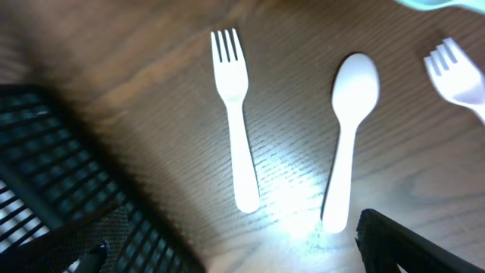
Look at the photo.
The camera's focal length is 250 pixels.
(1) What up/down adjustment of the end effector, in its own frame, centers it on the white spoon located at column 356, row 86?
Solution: up 2.7 centimetres
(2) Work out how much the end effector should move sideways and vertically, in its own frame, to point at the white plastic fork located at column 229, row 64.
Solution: left 0.9 centimetres / up 4.1 centimetres
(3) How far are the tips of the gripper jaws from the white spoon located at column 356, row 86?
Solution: about 15.0 centimetres
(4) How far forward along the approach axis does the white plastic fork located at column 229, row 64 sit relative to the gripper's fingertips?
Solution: about 13.0 centimetres
